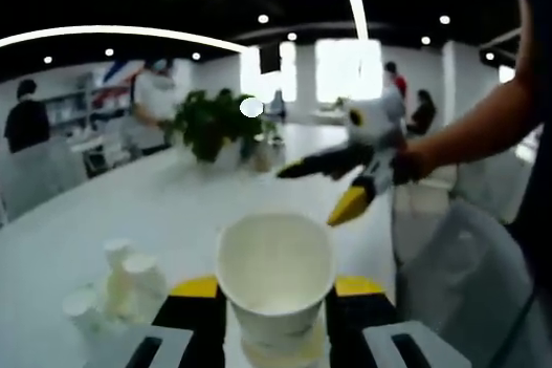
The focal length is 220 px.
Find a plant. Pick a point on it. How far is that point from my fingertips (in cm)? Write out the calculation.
Where the fingertips would meet: at (264, 267), depth ≈ 12.4 cm
Plant: at (208, 123), depth ≈ 66.6 cm
Forward = object depth − fingertip depth = 66.6 − 12.4 = 54.2 cm
Right of the fingertips ≈ -18.6 cm
Down from the fingertips ≈ -23.2 cm
Distance = √(forward² + right² + down²) = √(54.2² + (-18.6)² + (-23.2)²) = 61.8 cm
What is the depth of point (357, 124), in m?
0.271
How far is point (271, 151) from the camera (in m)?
0.809
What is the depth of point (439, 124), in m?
3.867
